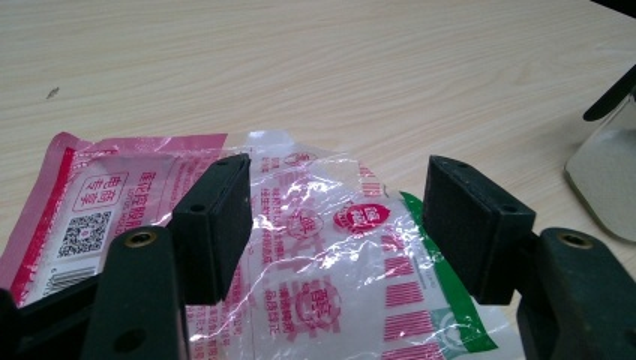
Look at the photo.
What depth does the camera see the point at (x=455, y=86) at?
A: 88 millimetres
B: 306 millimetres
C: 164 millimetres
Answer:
B
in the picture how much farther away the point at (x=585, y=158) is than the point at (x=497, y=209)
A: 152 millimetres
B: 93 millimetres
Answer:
A
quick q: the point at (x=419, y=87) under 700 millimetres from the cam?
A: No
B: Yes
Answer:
B
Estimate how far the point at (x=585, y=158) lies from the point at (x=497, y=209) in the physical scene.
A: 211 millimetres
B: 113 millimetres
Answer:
A
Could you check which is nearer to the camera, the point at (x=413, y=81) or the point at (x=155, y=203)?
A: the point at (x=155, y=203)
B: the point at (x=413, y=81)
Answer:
A
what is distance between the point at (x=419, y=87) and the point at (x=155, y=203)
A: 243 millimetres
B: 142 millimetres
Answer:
A
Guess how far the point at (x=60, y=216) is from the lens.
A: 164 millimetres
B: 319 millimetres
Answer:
A
